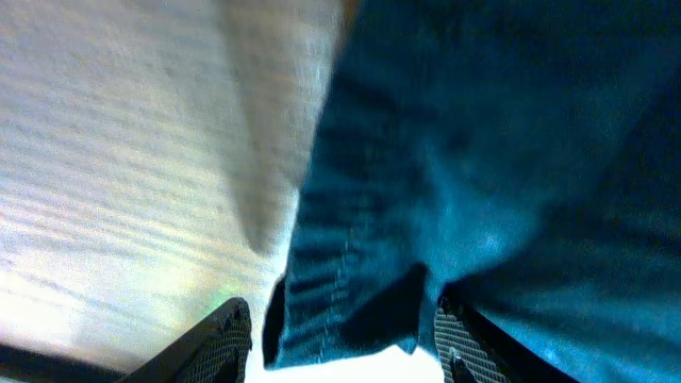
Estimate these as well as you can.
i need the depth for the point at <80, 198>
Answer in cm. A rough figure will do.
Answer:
10 centimeters.
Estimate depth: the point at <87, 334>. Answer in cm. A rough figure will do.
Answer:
20 centimeters.
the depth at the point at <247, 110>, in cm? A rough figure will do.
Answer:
6 centimeters.
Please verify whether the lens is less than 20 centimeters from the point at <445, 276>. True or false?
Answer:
True.
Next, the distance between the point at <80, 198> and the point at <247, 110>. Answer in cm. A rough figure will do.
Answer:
7 centimeters.
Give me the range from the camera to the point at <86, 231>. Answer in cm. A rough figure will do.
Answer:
11 centimeters.
